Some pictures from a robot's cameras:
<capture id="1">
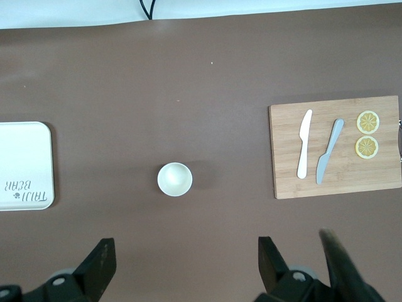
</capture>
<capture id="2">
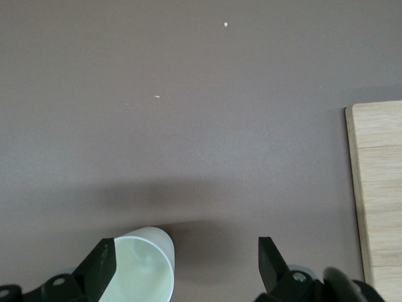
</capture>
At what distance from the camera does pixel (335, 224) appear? 28.1 centimetres
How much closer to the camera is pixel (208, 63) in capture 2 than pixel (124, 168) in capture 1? 31.5 centimetres
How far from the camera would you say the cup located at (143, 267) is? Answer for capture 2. 28.3 centimetres
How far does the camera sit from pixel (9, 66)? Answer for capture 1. 59.2 centimetres
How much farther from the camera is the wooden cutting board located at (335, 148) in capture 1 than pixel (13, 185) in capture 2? 31.5 centimetres
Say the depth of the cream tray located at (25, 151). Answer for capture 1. 60.3 centimetres
